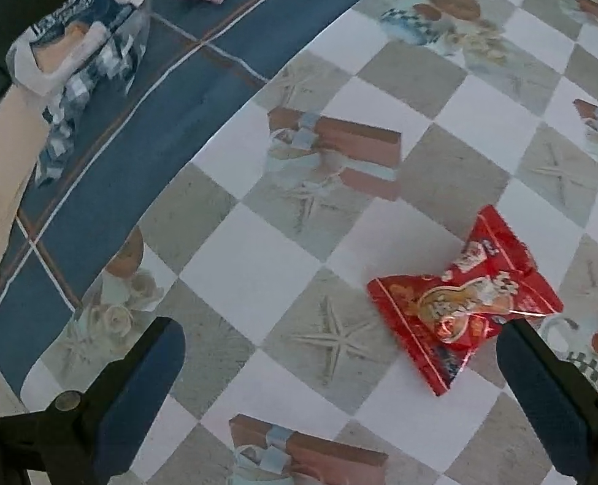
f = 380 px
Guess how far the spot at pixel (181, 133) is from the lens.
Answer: 25.5 centimeters
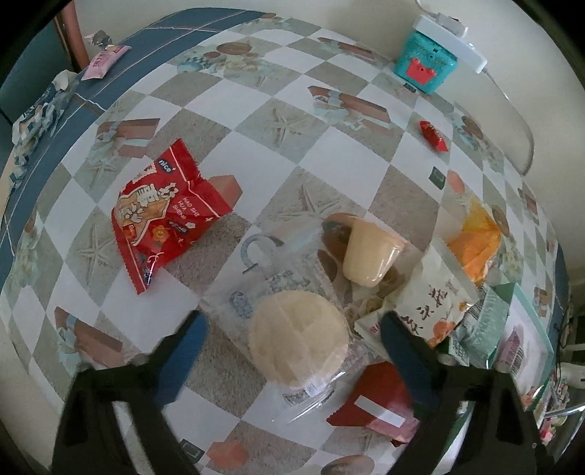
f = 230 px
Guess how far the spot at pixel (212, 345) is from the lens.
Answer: 13.2 centimeters
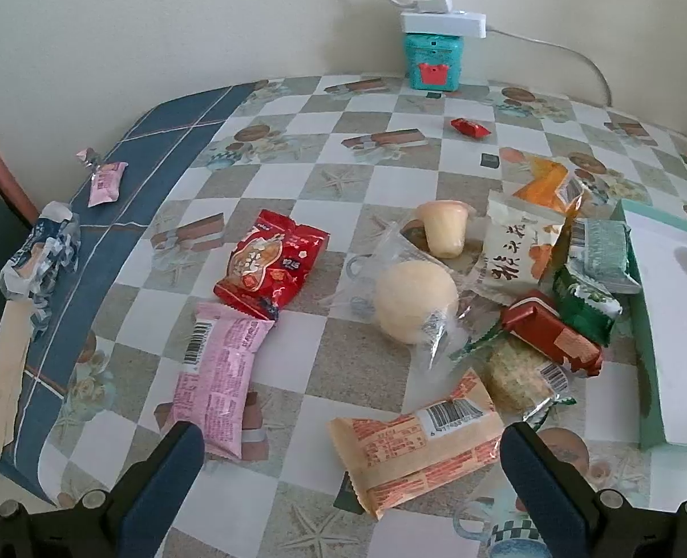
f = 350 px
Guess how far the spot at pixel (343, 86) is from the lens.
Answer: 49.3 centimeters
